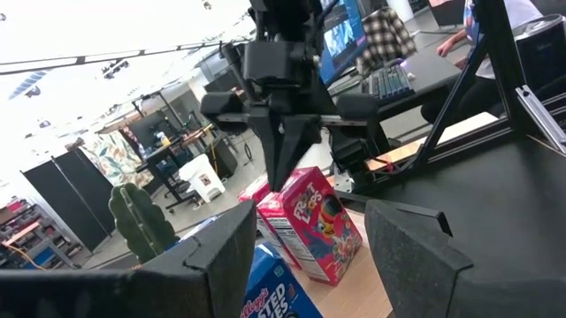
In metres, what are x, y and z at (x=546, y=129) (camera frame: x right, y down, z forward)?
(0.493, -0.061, 0.535)

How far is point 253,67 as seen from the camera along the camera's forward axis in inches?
9.93

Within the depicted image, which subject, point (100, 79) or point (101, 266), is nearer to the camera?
point (101, 266)

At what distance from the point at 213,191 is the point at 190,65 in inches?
84.93

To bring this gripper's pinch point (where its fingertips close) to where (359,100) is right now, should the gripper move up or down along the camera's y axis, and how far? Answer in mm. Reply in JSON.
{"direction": "up", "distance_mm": 76}

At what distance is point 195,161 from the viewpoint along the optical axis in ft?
12.522

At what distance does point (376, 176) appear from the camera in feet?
2.408

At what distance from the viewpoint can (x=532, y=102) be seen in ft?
1.835

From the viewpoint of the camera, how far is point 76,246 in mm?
4275

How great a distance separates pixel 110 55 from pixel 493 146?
13.657 feet

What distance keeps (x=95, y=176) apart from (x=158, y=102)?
1.618 metres

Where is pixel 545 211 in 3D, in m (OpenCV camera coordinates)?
(0.393, 0.076, 0.429)

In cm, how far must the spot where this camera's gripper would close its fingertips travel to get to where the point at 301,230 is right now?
20.9

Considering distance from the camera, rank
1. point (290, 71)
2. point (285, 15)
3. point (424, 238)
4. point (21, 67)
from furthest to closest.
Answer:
1. point (21, 67)
2. point (285, 15)
3. point (290, 71)
4. point (424, 238)

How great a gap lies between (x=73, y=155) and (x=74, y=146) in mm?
170

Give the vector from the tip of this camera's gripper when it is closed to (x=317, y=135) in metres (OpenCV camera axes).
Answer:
(0.022, -0.046, 0.187)

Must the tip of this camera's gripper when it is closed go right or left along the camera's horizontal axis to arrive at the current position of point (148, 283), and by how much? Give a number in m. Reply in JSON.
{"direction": "left", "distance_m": 0.027}

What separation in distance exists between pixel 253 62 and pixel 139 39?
14.518 feet

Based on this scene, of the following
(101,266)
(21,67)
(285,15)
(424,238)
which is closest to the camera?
(424,238)

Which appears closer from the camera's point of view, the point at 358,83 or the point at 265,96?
the point at 265,96

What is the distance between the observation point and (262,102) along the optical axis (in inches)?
11.82

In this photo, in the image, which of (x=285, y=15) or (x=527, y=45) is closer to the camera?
(x=285, y=15)

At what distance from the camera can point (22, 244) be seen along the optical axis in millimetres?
3664

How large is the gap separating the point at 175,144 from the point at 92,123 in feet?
4.908

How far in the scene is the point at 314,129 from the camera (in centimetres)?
28.7

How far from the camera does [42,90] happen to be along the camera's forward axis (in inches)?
160.59

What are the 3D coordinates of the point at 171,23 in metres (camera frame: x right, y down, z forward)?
(-1.672, -2.023, 4.156)
